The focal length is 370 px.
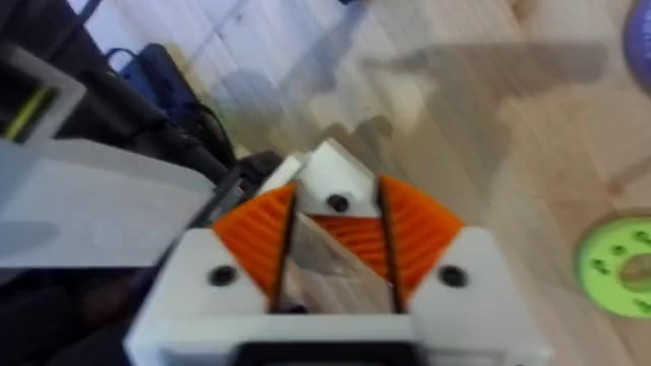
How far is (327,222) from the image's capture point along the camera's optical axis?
0.21 meters

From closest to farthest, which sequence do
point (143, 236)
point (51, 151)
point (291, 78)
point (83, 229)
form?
point (51, 151) → point (83, 229) → point (143, 236) → point (291, 78)

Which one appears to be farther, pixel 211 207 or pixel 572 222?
pixel 572 222

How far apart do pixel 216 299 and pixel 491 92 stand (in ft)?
0.95

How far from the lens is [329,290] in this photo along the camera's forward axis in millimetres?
412

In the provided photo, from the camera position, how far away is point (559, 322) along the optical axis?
0.35m

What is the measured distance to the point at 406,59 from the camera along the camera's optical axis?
0.33 metres

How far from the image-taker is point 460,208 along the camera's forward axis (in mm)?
351

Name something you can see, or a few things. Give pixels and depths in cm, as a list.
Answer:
- holder [331, 188]: 19.7 cm

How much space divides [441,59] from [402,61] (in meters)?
0.03

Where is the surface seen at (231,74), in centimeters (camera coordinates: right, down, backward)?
(-10.0, -10.5, -37.8)

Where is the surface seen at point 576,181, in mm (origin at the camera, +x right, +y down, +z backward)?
(212, 3, -319)

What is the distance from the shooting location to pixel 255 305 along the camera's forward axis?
4.33 inches

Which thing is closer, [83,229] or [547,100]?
[83,229]

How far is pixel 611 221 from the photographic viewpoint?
0.32 m

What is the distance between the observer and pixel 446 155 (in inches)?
13.45

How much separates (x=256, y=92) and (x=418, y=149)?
17.0 centimetres

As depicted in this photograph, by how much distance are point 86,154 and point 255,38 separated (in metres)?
0.24
